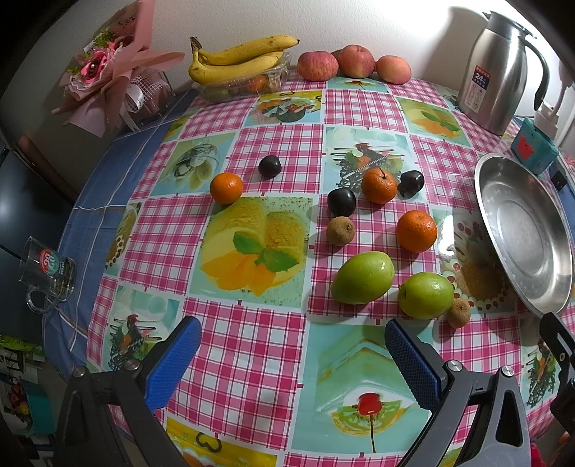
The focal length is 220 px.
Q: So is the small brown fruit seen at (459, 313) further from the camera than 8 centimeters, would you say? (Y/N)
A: Y.
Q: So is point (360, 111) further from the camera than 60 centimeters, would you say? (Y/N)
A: N.
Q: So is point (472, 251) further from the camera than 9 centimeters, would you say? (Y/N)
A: Y.
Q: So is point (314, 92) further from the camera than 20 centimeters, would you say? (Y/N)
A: Y.
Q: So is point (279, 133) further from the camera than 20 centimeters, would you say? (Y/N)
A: Y.
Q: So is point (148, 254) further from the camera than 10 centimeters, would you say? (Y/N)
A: Y.
